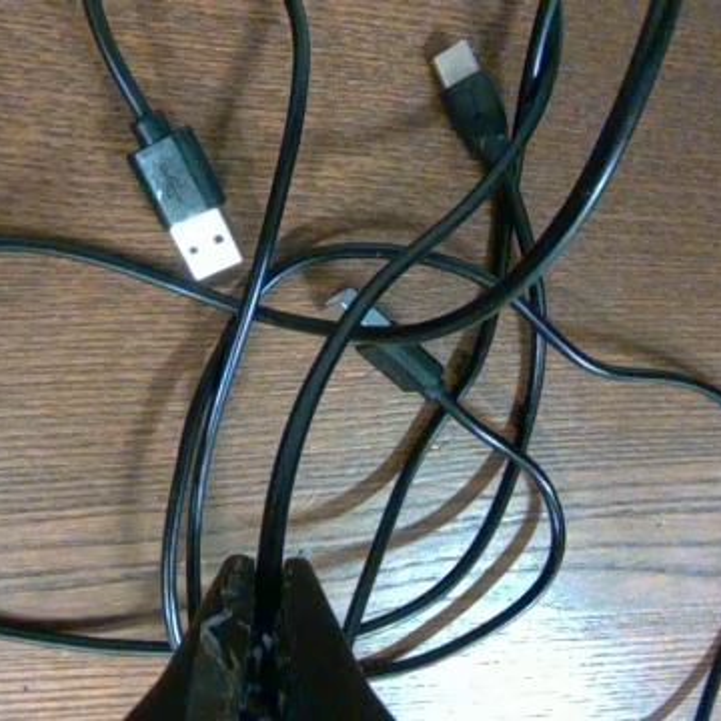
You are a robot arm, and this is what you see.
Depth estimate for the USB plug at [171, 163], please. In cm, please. 13.5cm
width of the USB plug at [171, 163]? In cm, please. 1.4cm
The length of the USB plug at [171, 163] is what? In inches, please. 1.4in
